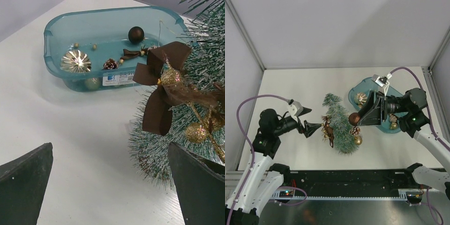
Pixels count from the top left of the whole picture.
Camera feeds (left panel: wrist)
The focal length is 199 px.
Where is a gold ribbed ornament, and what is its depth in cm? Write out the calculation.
Position in the image: (75, 61)
Edges: (61, 59), (91, 63)
Apparent size = √((91 - 61)² + (63 - 59)²) = 30 px
Actual size ≈ 7.0 cm
Distance from the camera = focal length × actual size / apparent size = 199 × 7.0 / 30 = 46.4 cm
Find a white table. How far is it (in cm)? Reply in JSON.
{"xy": [15, 112], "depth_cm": 46.3}
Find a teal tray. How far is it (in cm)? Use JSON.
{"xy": [52, 56], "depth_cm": 46.7}
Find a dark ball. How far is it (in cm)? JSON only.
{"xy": [136, 34], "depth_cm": 57.2}
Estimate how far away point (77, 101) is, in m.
0.483
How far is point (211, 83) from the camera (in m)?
0.137
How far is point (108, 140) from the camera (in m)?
0.427
